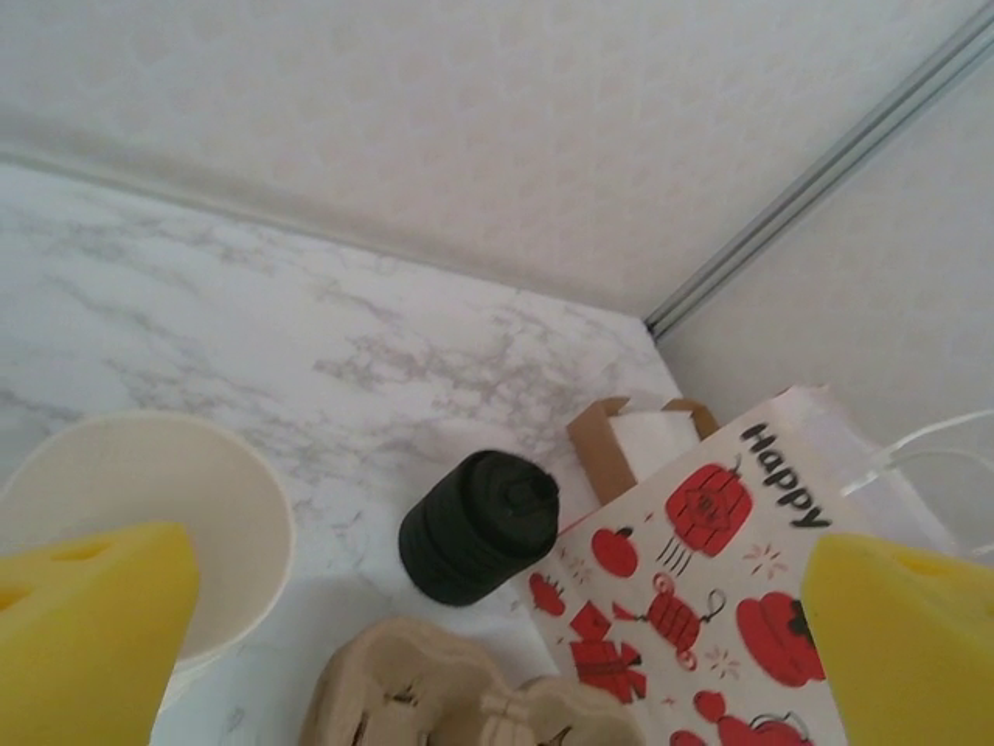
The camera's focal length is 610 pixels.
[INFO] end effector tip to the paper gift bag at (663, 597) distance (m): 0.353
